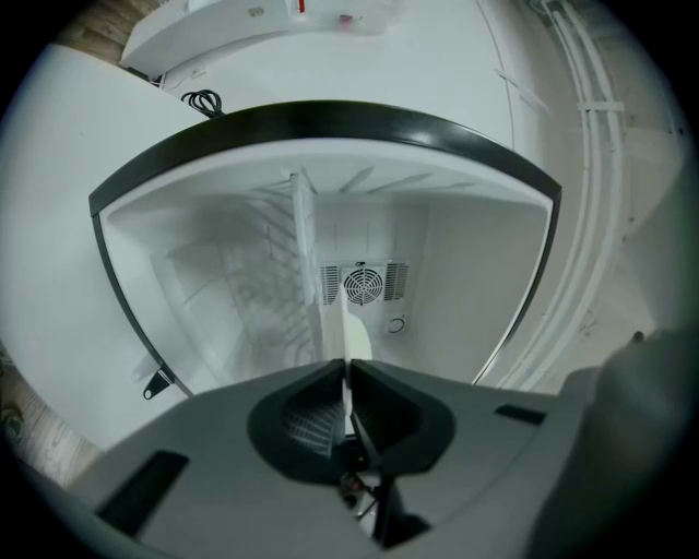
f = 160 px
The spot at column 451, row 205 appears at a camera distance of 0.227 meters.
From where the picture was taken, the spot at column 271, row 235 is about 0.268 meters away.
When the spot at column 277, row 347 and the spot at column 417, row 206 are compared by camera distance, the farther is the spot at column 277, row 347.
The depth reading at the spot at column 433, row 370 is 0.298 meters.
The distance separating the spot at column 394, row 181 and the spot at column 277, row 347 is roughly 0.414 meters.
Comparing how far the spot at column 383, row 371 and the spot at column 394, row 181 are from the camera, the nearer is the spot at column 383, row 371.
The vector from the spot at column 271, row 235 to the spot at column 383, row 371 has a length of 0.273 meters.
